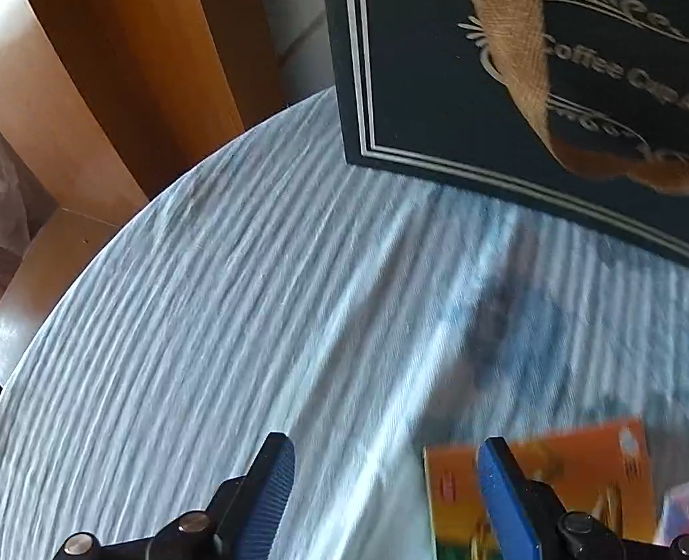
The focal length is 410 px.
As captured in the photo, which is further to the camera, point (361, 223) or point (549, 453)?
point (361, 223)

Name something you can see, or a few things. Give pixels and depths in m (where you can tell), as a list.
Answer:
- tan ribbon handle (516, 11)
- striped tablecloth (183, 322): 0.157 m

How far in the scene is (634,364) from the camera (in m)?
0.13

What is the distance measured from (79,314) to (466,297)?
0.18m

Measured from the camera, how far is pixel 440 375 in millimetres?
136

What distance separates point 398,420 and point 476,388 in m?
0.03

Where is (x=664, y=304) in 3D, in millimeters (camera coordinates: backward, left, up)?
(-138, -140, -6)

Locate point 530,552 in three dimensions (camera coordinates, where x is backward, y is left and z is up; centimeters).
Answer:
(-5.9, -3.5, -5.1)

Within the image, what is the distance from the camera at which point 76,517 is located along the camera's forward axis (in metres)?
0.12

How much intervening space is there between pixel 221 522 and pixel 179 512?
6.8 centimetres

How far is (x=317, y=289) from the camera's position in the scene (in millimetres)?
158

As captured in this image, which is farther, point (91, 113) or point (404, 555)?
point (91, 113)

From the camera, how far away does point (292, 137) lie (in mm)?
206

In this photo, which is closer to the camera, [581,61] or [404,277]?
[581,61]

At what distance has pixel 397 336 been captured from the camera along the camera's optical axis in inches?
5.69

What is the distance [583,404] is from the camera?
124 mm

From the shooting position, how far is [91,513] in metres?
0.12
